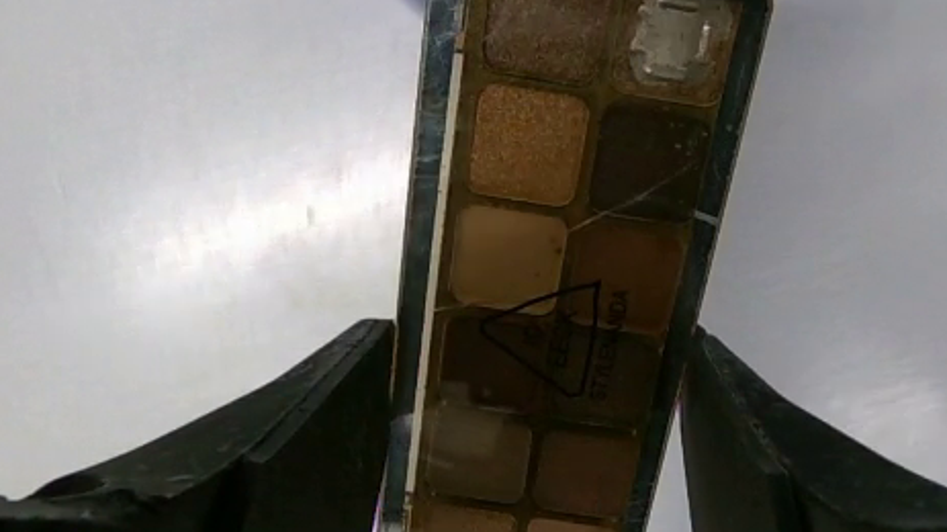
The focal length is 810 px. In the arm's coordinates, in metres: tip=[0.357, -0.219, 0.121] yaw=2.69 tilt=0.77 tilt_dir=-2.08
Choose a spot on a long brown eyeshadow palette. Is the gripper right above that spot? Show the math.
Long brown eyeshadow palette: at (583, 91)
Where the gripper would land: (535, 347)
Error right in the image ≈ 0.007 m
Error up in the image ≈ 0.046 m
Image right, in the arm's axes = (cos(yaw), sin(yaw)) = (cos(2.69), sin(2.69)) = (-0.900, 0.436)
Image up, in the arm's axes = (-sin(yaw), cos(yaw)) = (-0.436, -0.900)
Move = error right × image right + error up × image up = 0.007 × (-0.900, 0.436) + 0.046 × (-0.436, -0.900) = (-0.026, -0.038) m
Goal = tip + move = (0.357, -0.219) + (-0.026, -0.038) = (0.331, -0.257) m
Length of the move = √((-0.026)² + (-0.038)²) = 0.046 m
Lined up (within 0.02 m)? 0.046 ≥ 0.02, so no
